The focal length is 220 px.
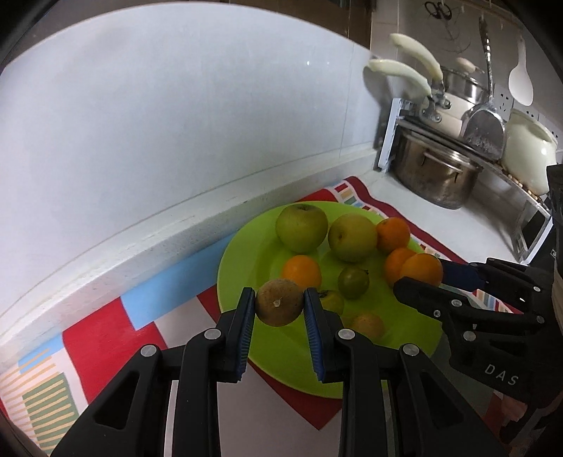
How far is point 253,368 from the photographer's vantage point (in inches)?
5.46

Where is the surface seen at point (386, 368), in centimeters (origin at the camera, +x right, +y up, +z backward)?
(3.9, -4.7, -6.1)

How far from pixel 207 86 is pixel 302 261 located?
168 millimetres

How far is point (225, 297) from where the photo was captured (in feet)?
0.534

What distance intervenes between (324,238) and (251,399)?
158mm

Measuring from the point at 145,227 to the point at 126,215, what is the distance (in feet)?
0.073

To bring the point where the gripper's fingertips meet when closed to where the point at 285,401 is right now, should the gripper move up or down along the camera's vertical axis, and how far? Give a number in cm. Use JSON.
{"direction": "down", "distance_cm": 8.0}

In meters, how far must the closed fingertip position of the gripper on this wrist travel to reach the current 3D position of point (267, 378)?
0.067

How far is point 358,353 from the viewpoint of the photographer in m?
0.065

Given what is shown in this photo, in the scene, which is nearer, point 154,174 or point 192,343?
point 192,343

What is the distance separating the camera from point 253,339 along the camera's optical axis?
0.140 m

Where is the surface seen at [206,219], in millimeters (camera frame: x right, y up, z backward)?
(-70, 19, -200)

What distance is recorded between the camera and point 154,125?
13.0 cm

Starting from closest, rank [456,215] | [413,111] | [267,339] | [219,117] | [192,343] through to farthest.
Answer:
[192,343], [267,339], [219,117], [456,215], [413,111]

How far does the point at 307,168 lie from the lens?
282mm

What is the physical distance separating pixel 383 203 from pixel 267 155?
0.635ft

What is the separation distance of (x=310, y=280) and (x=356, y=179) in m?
0.222

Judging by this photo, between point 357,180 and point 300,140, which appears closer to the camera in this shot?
point 300,140

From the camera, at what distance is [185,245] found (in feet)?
0.640

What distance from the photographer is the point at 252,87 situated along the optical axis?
0.167m

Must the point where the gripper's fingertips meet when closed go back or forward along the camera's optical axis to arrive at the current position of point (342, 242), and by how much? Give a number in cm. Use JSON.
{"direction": "forward", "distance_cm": 6.3}

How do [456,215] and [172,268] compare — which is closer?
[172,268]

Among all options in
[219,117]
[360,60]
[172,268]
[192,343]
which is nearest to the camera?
[192,343]

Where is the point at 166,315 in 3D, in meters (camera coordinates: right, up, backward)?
(-0.099, -0.067, -0.163)

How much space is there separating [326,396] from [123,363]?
0.159 metres

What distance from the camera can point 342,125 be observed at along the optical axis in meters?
0.293

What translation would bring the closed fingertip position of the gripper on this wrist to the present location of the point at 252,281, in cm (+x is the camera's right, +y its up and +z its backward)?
(-2.3, -0.2, -5.2)
